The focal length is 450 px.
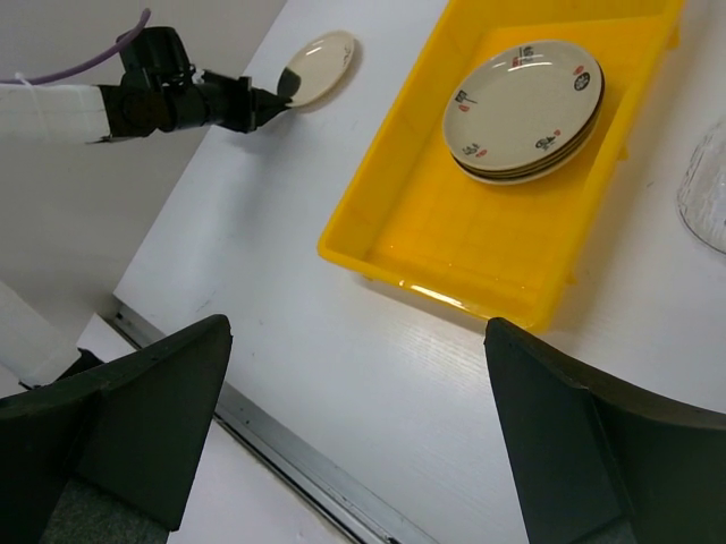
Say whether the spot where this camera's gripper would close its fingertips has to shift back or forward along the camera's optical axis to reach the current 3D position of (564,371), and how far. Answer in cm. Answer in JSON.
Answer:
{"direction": "back", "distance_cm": 5.5}

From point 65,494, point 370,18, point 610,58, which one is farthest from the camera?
point 370,18

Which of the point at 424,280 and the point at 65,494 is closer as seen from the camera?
the point at 65,494

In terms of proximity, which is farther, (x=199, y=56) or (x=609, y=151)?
(x=199, y=56)

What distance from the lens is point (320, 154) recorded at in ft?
2.058

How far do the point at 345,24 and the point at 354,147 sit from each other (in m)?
0.286

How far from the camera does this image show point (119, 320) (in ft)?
2.492

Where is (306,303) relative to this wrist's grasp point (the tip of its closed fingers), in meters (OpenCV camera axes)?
(-0.072, 0.022, 0.379)

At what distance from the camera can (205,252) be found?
68.3 cm

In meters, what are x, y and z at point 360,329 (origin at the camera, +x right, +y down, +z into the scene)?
(-0.014, 0.064, 0.472)

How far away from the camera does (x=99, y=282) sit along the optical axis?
2.531ft

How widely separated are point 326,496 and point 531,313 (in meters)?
0.262

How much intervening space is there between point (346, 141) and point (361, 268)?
0.833 ft

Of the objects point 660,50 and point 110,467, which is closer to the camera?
point 110,467

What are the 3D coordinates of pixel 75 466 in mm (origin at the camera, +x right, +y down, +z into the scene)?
(-50, 33, 74)

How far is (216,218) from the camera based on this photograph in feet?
2.309

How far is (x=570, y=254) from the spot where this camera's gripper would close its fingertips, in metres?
0.235

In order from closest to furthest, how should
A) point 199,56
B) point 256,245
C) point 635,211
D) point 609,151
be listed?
point 609,151
point 635,211
point 256,245
point 199,56

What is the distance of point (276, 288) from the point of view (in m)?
0.565

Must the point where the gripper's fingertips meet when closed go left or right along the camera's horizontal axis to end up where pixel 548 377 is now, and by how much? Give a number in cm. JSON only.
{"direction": "right", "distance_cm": 4.3}

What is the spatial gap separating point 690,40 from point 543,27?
15.1 cm

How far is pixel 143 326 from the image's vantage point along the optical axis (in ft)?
2.308

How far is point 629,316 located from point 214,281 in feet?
1.706

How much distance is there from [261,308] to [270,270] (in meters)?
0.053

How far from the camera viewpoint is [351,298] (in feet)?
1.623

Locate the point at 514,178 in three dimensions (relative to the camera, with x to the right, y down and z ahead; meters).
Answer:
(0.133, -0.085, 0.417)

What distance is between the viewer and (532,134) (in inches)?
16.24
